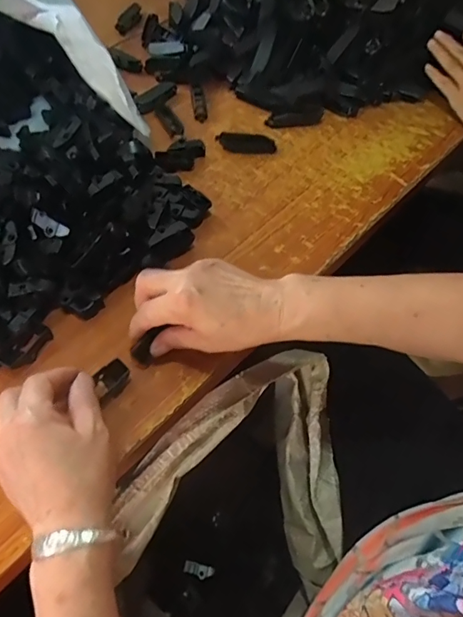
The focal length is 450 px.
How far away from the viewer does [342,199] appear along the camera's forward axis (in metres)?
0.535

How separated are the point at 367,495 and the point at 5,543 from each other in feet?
1.175

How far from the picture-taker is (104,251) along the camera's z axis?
453mm

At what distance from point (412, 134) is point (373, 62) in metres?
0.111

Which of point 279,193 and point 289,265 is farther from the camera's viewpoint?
point 279,193

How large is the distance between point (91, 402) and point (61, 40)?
374 mm

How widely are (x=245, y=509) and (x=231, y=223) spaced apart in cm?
44.8

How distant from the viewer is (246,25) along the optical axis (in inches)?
24.35

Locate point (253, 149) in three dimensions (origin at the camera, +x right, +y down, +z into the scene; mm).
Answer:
(28, -200, 568)

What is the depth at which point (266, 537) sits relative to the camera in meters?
0.681

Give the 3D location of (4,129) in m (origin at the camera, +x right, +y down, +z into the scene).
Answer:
(-0.290, -0.228, 0.577)

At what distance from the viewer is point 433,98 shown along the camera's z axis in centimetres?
62.1

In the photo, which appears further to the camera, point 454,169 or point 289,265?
point 454,169

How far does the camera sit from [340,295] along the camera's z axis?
0.357 m

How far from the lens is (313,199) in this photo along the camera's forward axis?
1.765 ft

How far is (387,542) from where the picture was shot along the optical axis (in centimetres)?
42.5

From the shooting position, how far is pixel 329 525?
0.515 meters

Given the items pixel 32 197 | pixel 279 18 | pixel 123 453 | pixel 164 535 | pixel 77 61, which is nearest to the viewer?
pixel 123 453

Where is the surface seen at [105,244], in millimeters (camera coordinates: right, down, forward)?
(-126, -64, 452)

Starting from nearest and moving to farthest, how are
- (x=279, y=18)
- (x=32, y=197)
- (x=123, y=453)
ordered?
1. (x=123, y=453)
2. (x=32, y=197)
3. (x=279, y=18)

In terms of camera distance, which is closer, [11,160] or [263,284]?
[263,284]

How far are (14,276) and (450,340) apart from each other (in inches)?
15.35

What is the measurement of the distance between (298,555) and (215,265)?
37.7 centimetres
